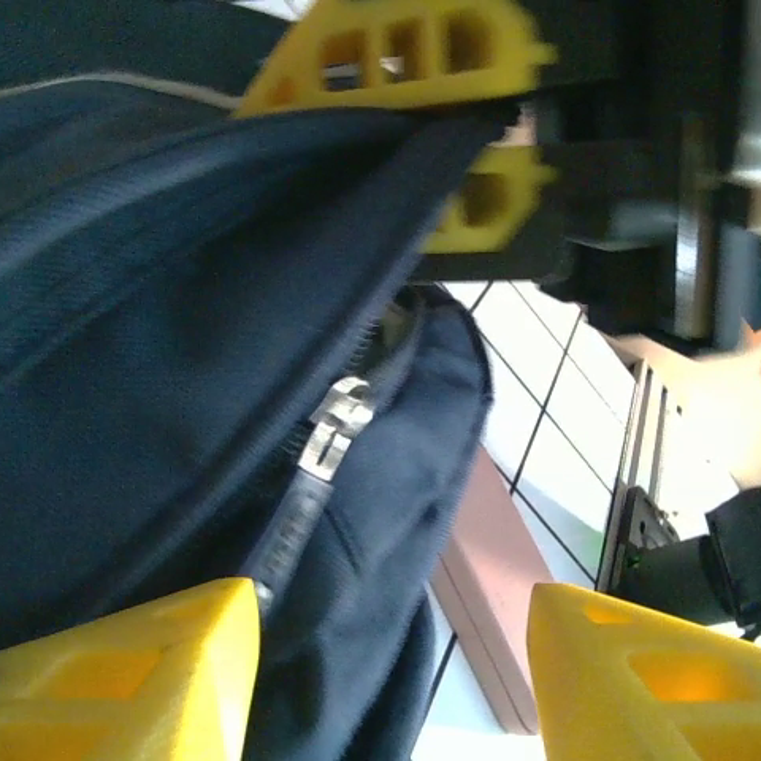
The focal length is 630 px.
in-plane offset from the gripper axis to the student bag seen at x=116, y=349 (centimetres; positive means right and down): -3.9, -3.7
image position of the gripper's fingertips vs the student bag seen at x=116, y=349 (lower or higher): lower
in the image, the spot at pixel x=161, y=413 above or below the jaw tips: above
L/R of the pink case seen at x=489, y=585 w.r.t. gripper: right
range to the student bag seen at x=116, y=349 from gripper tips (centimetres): 5.6
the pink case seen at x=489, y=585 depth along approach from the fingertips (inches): 7.3
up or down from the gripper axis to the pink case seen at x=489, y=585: down
